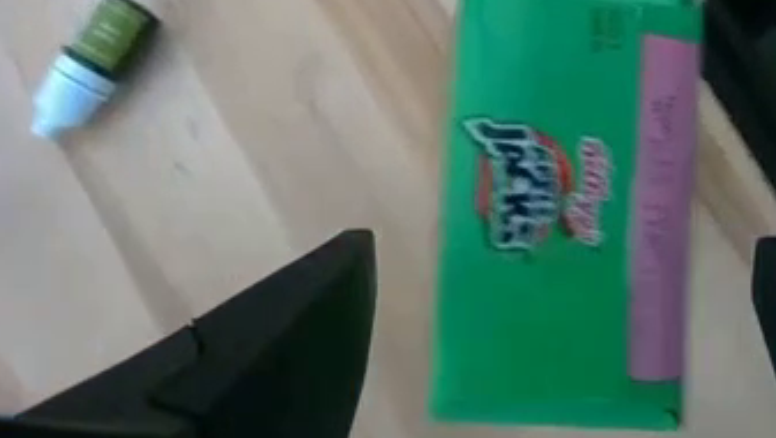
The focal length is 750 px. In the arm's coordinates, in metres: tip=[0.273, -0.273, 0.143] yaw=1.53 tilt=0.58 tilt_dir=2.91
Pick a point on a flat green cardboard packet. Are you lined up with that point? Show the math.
Flat green cardboard packet: at (567, 199)
Going straight down, the gripper lands at: (561, 265)
Offset right in the image ~ 0.001 m
Offset up in the image ~ 0.010 m
Image right, in the arm's axes = (cos(yaw), sin(yaw)) = (cos(1.53), sin(1.53)) = (0.041, 0.999)
Image up, in the arm's axes = (-sin(yaw), cos(yaw)) = (-0.999, 0.041)
Move = offset right * image right + offset up * image up = 0.001 * (0.041, 0.999) + 0.010 * (-0.999, 0.041) = (-0.010, 0.001) m
New position = tip + move = (0.273, -0.273) + (-0.010, 0.001) = (0.263, -0.272) m
Length of the move = sqrt((-0.010)**2 + 0.001**2) = 0.010 m
Lined up (within 0.02 m)? 0.010 < 0.02, so yes
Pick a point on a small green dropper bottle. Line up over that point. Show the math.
Small green dropper bottle: at (93, 56)
Going straight down, the gripper lands at: (561, 265)
Offset right in the image ~ -0.116 m
Offset up in the image ~ 0.063 m
Image right, in the arm's axes = (cos(yaw), sin(yaw)) = (cos(1.53), sin(1.53)) = (0.041, 0.999)
Image up, in the arm's axes = (-sin(yaw), cos(yaw)) = (-0.999, 0.041)
Move = offset right * image right + offset up * image up = -0.116 * (0.041, 0.999) + 0.063 * (-0.999, 0.041) = (-0.068, -0.113) m
New position = tip + move = (0.273, -0.273) + (-0.068, -0.113) = (0.205, -0.386) m
Length of the move = sqrt((-0.068)**2 + (-0.113)**2) = 0.132 m
Lined up before the move (within 0.02 m)? 0.132 >= 0.02, so no
